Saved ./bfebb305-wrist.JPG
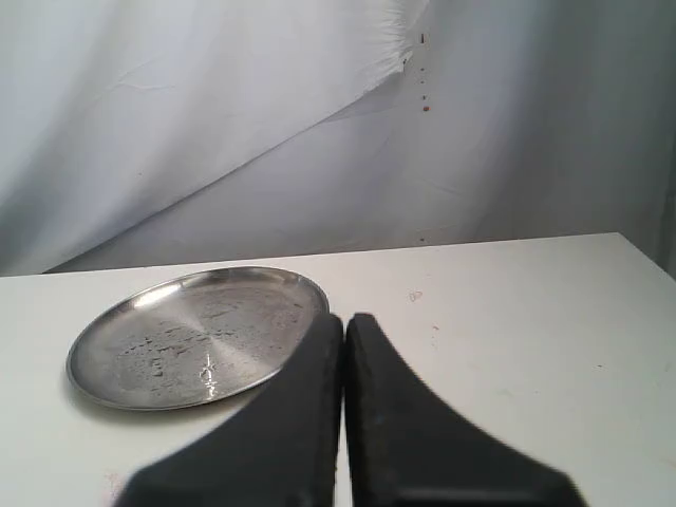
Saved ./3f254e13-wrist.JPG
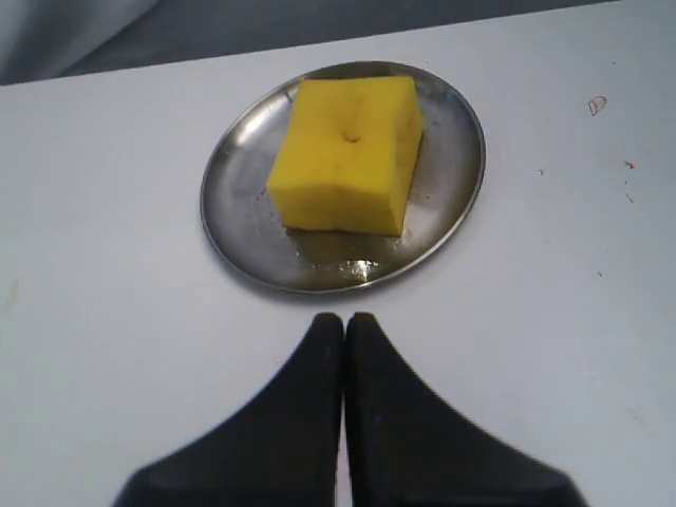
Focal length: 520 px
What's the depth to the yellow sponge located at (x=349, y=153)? 414 mm
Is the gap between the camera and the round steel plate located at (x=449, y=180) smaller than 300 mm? No
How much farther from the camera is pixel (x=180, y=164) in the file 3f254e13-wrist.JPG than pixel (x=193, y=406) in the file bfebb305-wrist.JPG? 114 mm
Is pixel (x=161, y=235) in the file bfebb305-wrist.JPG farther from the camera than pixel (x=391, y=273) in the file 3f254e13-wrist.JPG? Yes
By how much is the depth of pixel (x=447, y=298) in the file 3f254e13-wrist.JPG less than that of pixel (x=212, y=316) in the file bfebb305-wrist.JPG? 196 mm
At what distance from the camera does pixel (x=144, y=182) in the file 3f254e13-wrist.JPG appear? 552 mm
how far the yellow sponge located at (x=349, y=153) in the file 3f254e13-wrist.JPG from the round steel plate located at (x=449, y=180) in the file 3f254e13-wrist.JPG 94 mm
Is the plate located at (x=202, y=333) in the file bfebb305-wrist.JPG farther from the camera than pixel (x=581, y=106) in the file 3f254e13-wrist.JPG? Yes
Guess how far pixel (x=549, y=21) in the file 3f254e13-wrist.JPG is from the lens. 528 mm
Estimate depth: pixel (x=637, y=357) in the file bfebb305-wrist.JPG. 464 mm
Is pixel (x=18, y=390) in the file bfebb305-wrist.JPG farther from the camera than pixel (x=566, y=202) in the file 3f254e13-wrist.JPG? Yes
